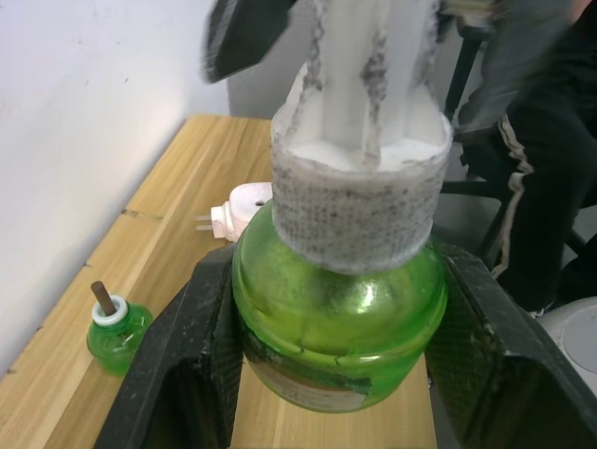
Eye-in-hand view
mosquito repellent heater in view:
Yes
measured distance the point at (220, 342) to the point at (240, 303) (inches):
0.3
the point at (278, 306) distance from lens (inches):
2.5
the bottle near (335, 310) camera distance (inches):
2.4
